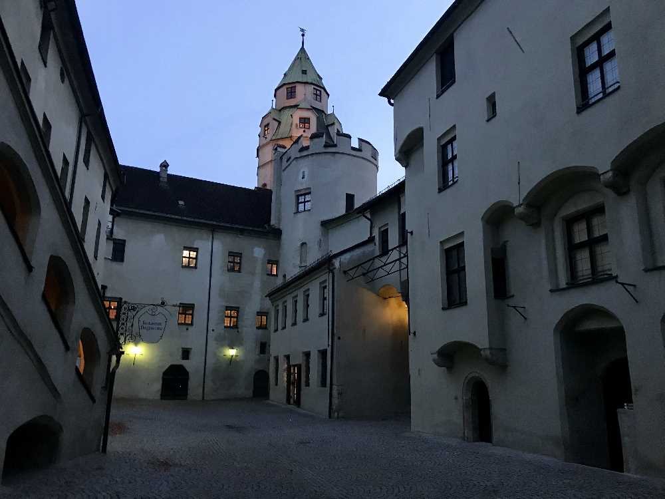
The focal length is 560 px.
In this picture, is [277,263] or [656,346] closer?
[656,346]

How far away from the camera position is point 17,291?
812 centimetres

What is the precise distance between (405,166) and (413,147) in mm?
747

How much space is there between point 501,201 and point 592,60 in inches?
152

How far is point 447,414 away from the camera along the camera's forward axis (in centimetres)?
1662

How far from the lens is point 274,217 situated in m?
42.3

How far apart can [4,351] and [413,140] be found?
1506 centimetres

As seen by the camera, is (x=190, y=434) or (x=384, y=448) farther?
(x=190, y=434)

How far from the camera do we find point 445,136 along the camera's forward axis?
17.6 metres

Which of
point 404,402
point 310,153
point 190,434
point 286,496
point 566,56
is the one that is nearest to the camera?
point 286,496

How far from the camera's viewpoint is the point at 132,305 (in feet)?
117

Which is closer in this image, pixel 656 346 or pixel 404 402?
pixel 656 346

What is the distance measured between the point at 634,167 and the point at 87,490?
11.5 meters

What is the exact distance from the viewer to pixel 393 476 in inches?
432

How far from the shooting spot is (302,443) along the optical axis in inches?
621

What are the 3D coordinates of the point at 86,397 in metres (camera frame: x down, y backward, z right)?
(3.06, -11.57, -5.08)

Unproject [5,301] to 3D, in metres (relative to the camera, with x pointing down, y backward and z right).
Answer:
(0.72, -7.67, -4.48)

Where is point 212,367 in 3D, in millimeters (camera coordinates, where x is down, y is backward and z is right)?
(7810, -37000, -7942)

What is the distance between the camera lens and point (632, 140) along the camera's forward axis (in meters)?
10.6

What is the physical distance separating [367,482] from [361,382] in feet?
48.4

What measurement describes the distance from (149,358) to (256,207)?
15163 millimetres

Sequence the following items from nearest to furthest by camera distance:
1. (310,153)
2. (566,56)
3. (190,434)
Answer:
(566,56) → (190,434) → (310,153)

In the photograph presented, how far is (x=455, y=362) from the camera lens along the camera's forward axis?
16.5 metres
